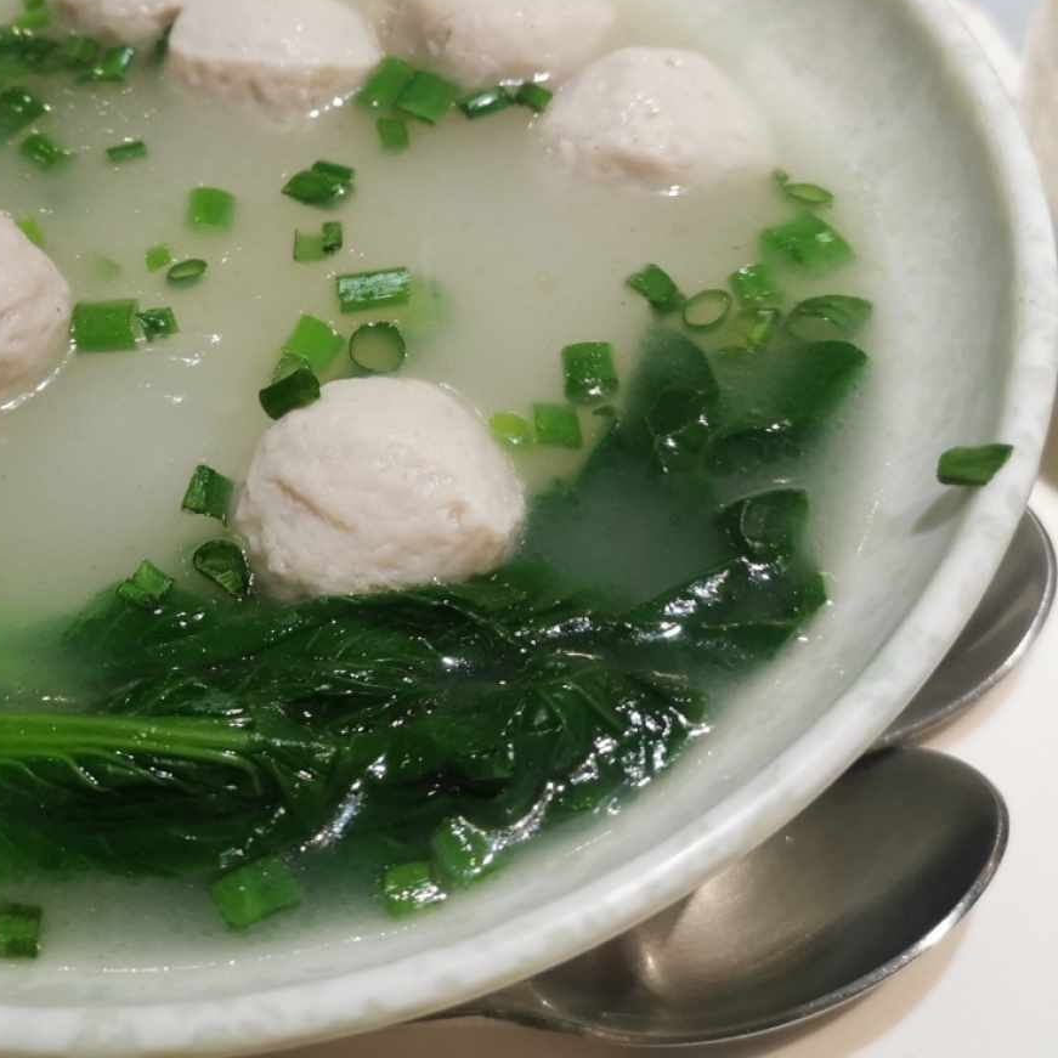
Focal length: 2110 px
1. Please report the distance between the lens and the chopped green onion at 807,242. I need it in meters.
0.30 metres
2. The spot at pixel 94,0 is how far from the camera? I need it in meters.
0.34 metres
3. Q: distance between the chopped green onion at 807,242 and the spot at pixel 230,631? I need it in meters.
0.10 metres
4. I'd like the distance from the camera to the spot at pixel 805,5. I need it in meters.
0.32 metres
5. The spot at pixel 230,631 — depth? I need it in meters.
0.27 metres
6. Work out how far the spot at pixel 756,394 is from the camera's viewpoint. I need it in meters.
0.29 metres
